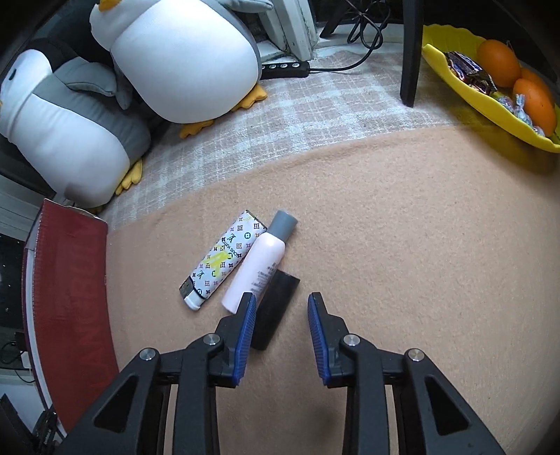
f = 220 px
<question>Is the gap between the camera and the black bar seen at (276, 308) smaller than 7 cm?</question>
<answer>nope</answer>
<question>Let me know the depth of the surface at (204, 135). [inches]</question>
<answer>7.7 in</answer>
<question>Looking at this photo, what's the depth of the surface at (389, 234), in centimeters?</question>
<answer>12.5 cm</answer>
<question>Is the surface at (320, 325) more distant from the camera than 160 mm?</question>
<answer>nope</answer>
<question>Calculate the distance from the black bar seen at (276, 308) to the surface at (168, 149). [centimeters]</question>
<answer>21.3 cm</answer>
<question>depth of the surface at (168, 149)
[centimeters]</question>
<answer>20.8 cm</answer>
